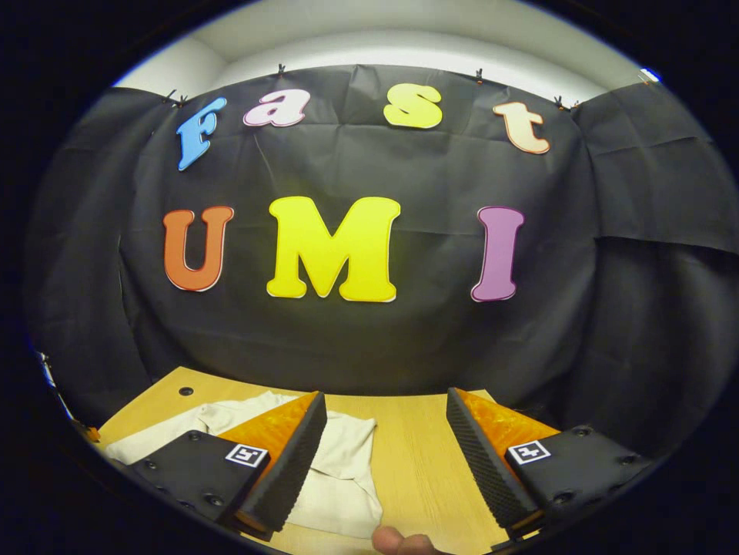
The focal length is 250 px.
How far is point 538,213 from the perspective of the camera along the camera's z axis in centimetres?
62.6

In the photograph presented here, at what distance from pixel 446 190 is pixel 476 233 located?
0.16m

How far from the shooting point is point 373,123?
628mm

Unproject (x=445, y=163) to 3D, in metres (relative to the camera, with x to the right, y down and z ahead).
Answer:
(0.220, -0.388, 0.636)

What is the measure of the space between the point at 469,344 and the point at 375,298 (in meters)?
0.34

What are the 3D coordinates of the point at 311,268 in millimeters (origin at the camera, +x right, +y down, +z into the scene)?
(-158, -28, 654)

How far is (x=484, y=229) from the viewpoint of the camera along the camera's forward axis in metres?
0.64

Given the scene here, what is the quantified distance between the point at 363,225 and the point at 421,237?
160mm

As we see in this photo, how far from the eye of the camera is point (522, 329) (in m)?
0.69

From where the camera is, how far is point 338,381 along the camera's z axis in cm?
71.4

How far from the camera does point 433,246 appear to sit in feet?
2.13

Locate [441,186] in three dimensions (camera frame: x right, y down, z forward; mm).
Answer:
(202, -300, 639)

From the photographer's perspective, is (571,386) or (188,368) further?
(188,368)

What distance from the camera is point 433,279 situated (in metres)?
0.66

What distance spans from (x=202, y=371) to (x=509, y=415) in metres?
1.00

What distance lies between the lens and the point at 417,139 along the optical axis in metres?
0.63

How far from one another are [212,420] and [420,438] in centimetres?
56.8

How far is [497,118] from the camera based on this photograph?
606mm

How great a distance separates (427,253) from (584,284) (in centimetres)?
60.6
